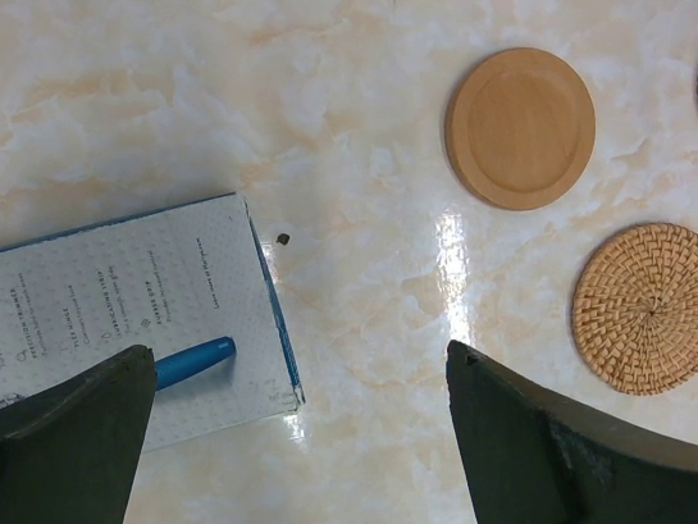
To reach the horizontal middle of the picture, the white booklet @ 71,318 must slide right.
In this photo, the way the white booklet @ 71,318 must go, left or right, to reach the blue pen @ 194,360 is right.
